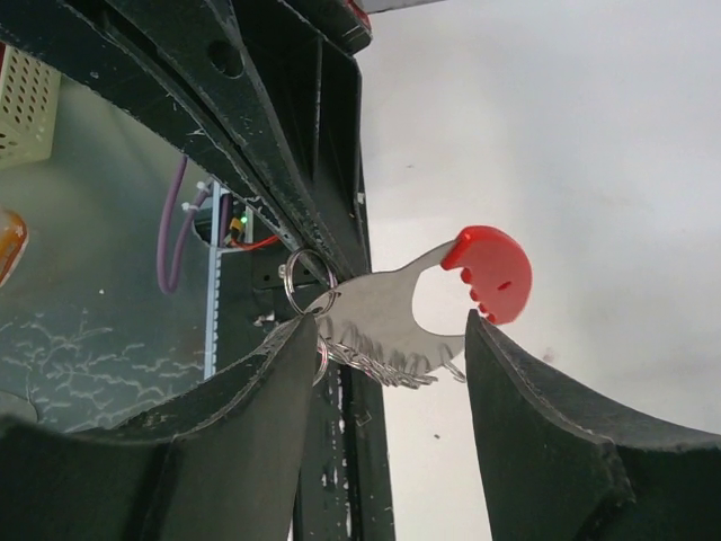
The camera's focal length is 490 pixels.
What's the distance to the point at <669, 111> from the camera position? 47.1 centimeters.
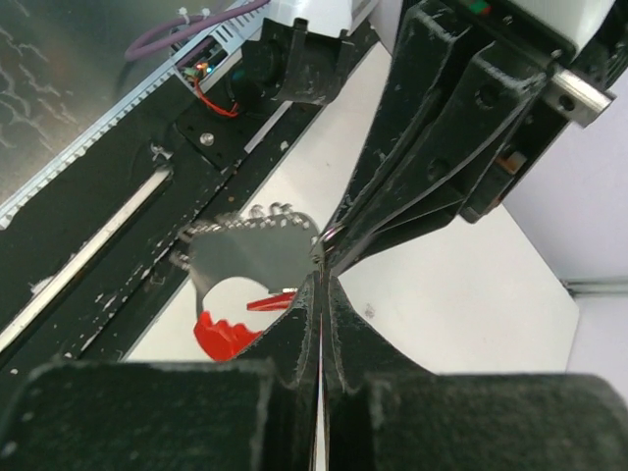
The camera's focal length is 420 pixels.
What's the distance to the point at <504, 185> from the camera position? 17.9 centimeters.
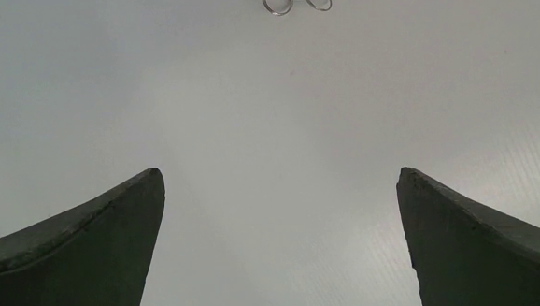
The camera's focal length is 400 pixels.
What's the distance to the point at <431, 66> from the camera position? 28.6 centimeters.
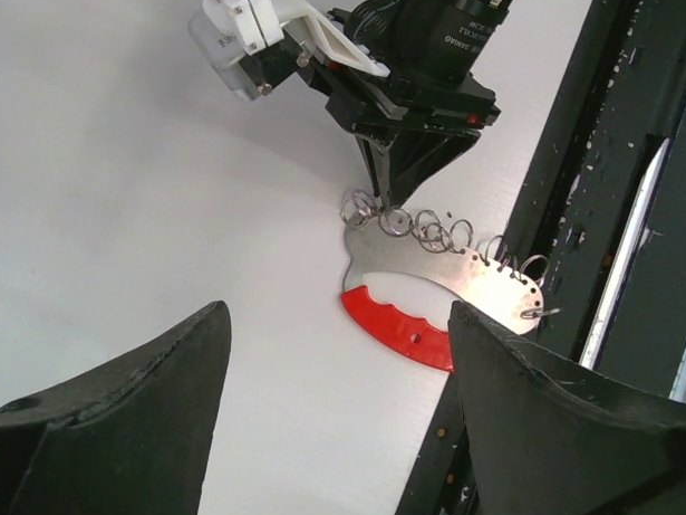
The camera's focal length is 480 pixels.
What's the distance to the point at <117, 139> from the camera position? 33.9 centimeters.
